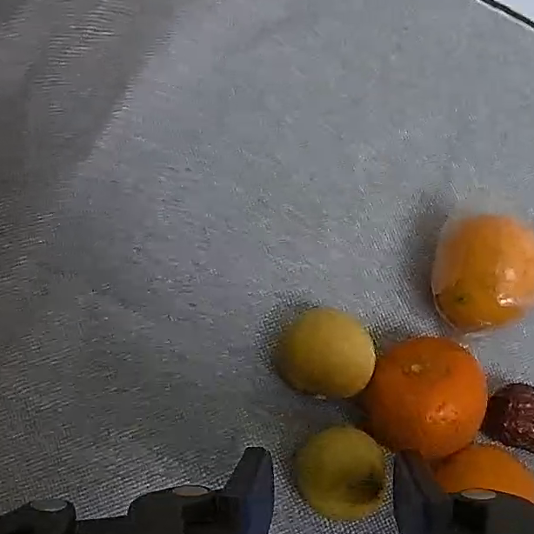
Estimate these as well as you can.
> The small yellow fruit seen at 323,348: how wide (mm)? Roughly is fine.
roughly 28 millimetres
